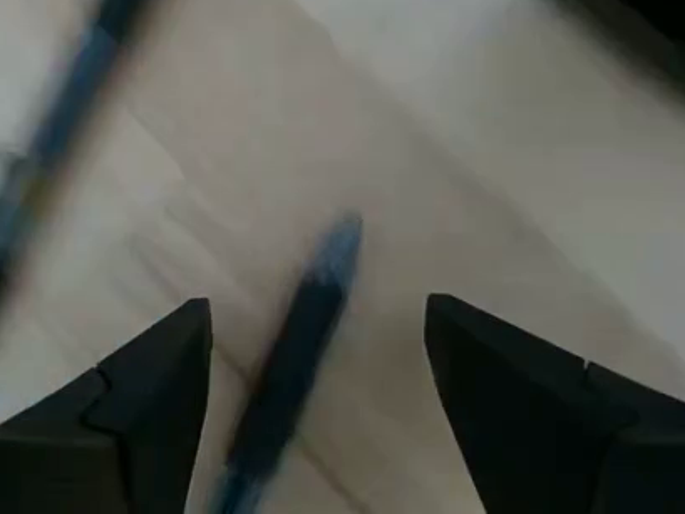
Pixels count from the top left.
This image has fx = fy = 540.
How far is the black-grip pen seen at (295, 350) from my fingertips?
0.9 cm.
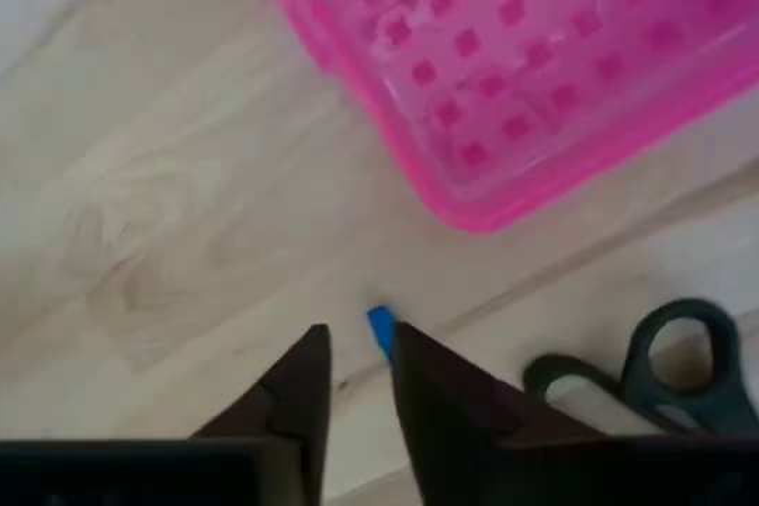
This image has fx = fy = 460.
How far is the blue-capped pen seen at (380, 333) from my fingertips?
8.1 cm.
